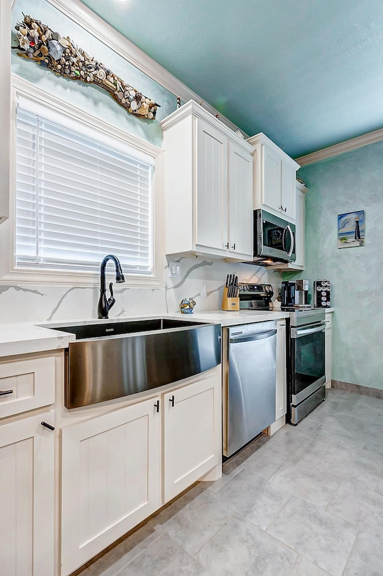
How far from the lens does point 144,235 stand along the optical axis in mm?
2158

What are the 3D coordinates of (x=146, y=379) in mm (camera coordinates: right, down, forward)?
(-194, 394, 1242)

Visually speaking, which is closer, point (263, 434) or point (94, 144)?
point (94, 144)

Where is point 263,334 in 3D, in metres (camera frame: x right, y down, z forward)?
(0.52, 0.34, 2.09)

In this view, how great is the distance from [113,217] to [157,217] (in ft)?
1.19

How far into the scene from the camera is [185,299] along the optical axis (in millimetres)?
2328

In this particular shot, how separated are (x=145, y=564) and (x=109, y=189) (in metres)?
1.99

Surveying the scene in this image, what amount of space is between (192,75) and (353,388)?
353 cm

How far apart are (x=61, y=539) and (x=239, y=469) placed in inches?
46.8

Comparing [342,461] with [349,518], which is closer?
[349,518]

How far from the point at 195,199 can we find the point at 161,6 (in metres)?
1.13

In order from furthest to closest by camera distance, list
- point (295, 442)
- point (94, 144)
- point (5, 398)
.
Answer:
point (295, 442)
point (94, 144)
point (5, 398)

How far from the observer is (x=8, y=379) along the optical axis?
2.93 ft

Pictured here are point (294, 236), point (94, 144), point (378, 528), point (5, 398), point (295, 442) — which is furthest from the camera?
point (294, 236)

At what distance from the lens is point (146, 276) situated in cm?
211

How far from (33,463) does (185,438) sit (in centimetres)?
76

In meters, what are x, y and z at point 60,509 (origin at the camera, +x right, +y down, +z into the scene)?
(-0.46, 0.77, 1.01)

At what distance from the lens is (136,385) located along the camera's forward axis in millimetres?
1205

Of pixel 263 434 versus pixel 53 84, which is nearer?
pixel 53 84

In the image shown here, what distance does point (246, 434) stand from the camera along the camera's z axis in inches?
76.9

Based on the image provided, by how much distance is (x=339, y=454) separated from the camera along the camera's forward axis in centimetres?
204

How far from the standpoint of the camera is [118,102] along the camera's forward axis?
6.38ft

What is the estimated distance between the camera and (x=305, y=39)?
198 centimetres
